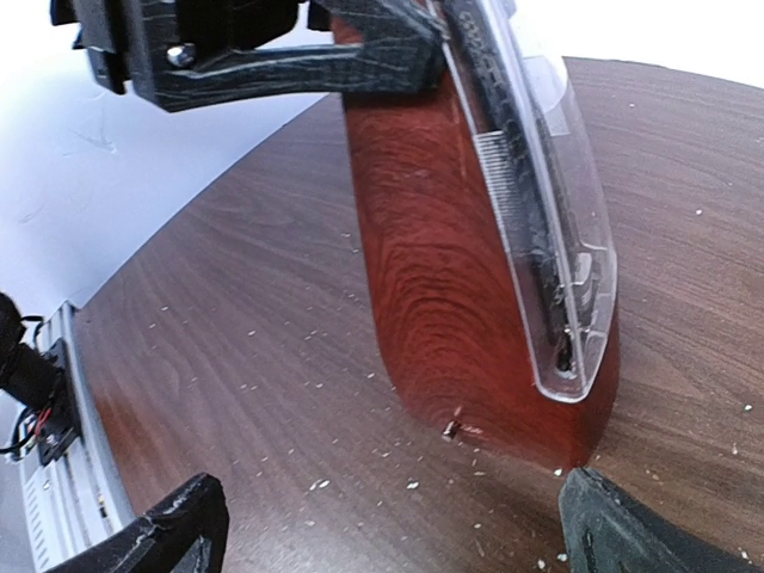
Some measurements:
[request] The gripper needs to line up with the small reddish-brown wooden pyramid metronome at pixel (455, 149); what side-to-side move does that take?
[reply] 1.5 cm right
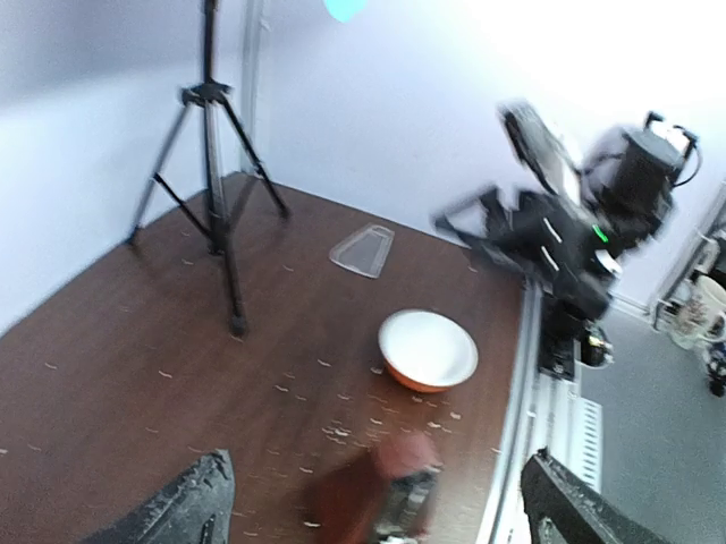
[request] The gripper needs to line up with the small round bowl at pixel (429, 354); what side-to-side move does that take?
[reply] 6.7 cm right
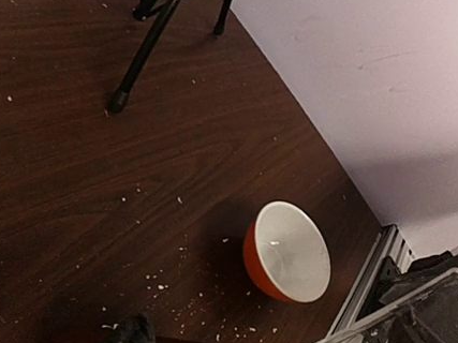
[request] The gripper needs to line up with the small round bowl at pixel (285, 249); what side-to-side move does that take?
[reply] 1.5 cm right
